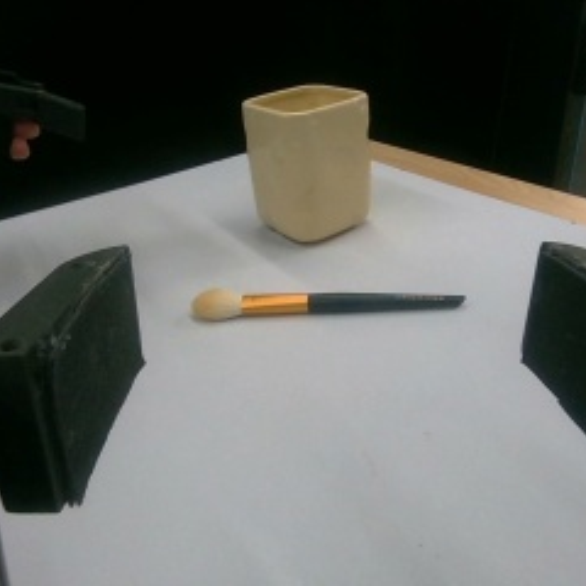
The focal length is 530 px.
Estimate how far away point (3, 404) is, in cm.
7.1
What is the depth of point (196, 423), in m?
0.283
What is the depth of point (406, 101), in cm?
119.9
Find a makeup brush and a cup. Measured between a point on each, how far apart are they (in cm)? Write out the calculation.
Makeup brush: pixel (218, 303), depth ~ 35.9 cm
Cup: pixel (303, 120), depth ~ 38.8 cm
Gap in the image plane ~ 14.5 cm
Depth gap = 38.8 - 35.9 = 2.9 cm
Straight-line distance = sqrt(gap in the image plane**2 + depth gap**2) = sqrt(14.5**2 + 2.9**2) = 14.8 cm
